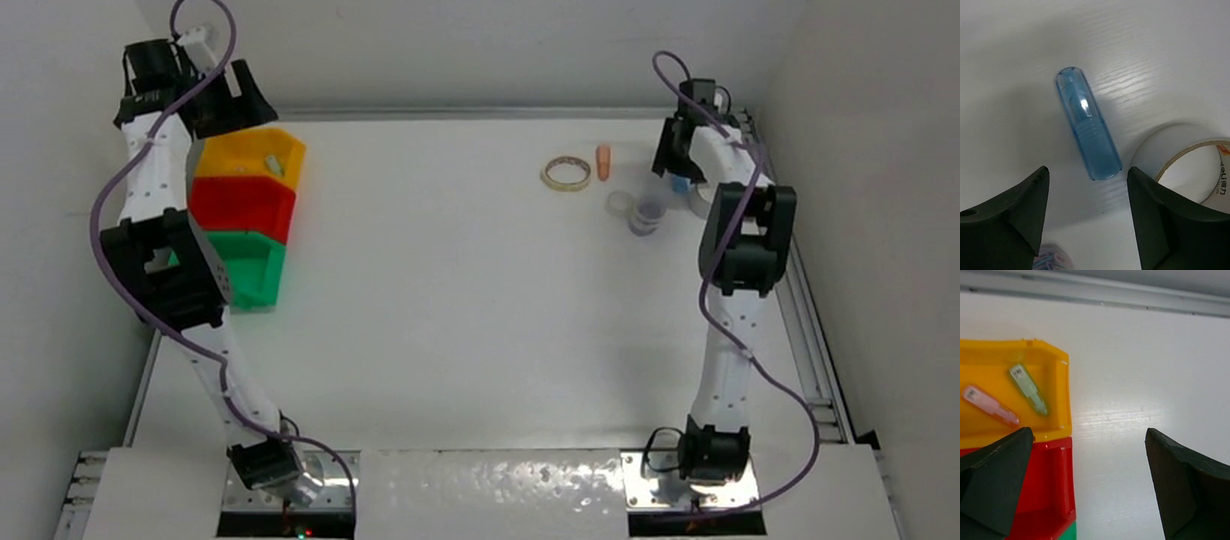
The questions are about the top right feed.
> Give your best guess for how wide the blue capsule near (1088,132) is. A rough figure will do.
24 millimeters
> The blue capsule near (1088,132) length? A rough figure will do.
89 millimeters
